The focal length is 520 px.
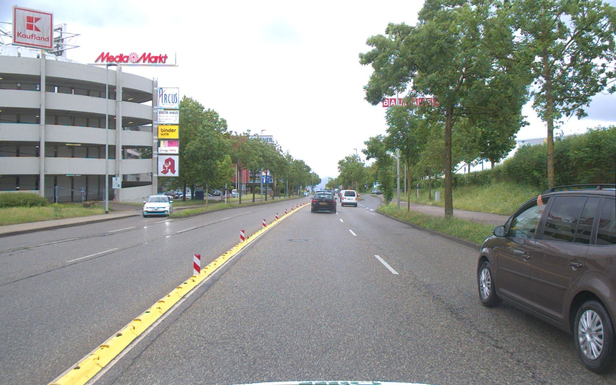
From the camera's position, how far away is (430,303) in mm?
7190

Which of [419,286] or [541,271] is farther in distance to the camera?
[419,286]

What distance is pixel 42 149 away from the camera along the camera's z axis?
154 feet

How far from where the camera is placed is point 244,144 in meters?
61.6

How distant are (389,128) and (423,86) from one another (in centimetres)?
1321

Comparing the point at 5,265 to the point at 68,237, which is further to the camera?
the point at 68,237

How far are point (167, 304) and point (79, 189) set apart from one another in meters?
52.2

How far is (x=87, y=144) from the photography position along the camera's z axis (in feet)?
170

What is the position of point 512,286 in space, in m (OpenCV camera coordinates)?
(2.50, 1.16, 6.49)

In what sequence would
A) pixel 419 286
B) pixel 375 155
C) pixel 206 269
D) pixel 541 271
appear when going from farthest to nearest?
1. pixel 375 155
2. pixel 206 269
3. pixel 419 286
4. pixel 541 271

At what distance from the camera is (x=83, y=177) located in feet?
178

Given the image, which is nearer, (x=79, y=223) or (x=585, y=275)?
(x=585, y=275)

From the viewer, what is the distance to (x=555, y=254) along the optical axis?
542cm

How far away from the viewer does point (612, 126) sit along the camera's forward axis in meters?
26.9

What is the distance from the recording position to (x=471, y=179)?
54199 millimetres

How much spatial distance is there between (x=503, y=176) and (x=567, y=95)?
33184 mm

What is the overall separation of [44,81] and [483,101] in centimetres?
4069

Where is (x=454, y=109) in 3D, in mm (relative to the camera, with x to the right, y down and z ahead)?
(6116, -3277, 22336)

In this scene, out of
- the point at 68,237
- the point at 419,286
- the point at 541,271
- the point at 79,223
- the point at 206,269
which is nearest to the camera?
the point at 541,271

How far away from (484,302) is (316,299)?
7.99 ft

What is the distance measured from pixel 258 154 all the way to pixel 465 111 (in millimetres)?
40608

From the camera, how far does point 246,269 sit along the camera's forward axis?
10.1 metres

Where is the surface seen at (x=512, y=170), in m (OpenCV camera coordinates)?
(15.60, -1.43, 40.44)
